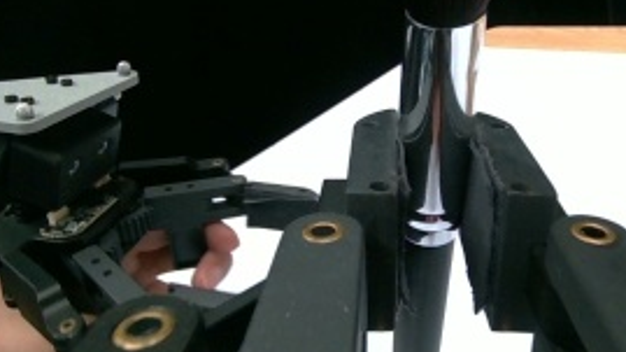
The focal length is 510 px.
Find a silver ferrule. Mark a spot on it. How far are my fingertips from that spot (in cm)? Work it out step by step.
Where the fingertips would meet: pixel (424, 164), depth ~ 11.2 cm
Silver ferrule: pixel (443, 47), depth ~ 8.3 cm
Ahead = object depth - fingertip depth = 8.3 - 11.2 = -2.9 cm
Right of the fingertips ~ 0.1 cm
Down from the fingertips ~ -2.1 cm
Total distance = sqrt(ahead**2 + right**2 + down**2) = sqrt((-2.9)**2 + 0.1**2 + (-2.1)**2) = 3.6 cm
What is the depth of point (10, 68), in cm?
81.6
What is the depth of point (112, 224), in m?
0.227
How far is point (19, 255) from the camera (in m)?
0.196
